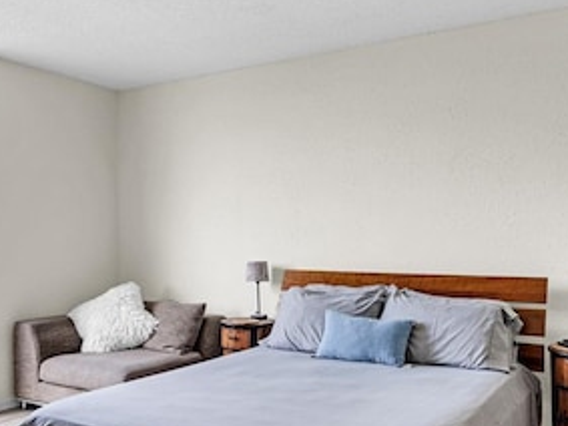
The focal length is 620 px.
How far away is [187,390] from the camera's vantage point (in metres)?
2.95

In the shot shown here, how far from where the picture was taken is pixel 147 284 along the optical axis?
5.83 metres

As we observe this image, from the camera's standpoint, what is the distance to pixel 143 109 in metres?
5.93

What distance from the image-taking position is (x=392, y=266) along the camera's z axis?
4.50 m

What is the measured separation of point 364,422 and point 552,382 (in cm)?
167

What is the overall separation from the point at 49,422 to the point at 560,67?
3.57 meters

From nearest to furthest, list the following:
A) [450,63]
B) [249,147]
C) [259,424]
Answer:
[259,424], [450,63], [249,147]

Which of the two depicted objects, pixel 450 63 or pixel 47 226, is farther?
pixel 47 226

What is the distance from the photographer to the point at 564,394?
11.4 ft

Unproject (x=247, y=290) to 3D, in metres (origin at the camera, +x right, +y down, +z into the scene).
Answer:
(-0.31, 0.66, 5.25)

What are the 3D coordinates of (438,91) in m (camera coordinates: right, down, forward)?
(1.07, -0.84, 4.39)

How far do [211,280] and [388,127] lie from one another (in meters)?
2.04

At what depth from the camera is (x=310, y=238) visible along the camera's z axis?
4910 millimetres

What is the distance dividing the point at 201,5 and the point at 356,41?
1.26 m

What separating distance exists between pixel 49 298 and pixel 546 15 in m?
4.40

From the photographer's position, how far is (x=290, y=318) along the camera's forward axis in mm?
4169

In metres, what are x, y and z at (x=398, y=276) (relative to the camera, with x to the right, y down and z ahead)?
(0.81, 0.46, 4.43)

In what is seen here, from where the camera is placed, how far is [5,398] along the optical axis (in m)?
4.93

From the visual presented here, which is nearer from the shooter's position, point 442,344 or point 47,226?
point 442,344

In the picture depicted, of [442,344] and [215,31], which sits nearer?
[442,344]

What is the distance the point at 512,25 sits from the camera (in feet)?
13.6

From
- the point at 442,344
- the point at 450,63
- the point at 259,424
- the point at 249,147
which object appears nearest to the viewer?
the point at 259,424

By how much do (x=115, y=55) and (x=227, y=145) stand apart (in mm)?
1163
